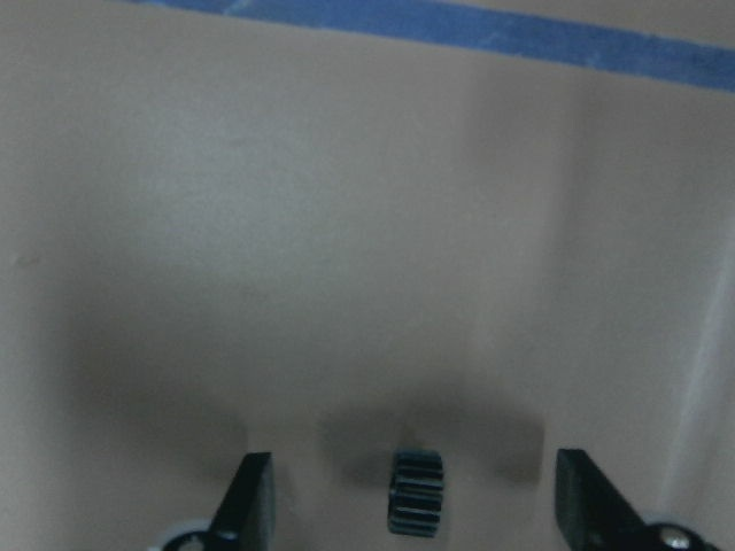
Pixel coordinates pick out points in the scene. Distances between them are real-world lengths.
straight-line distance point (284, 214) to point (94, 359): 6.9cm
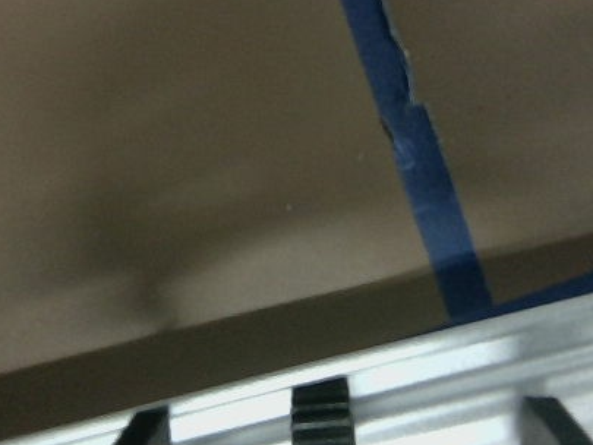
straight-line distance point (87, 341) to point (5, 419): 2.7cm
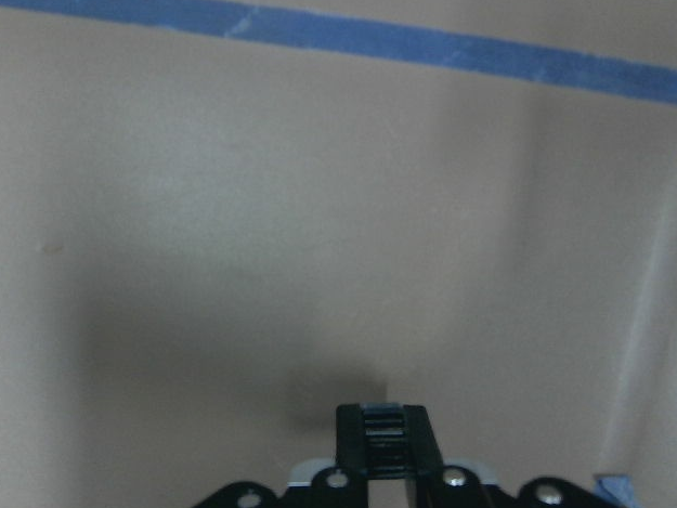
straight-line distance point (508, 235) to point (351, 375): 6.9cm
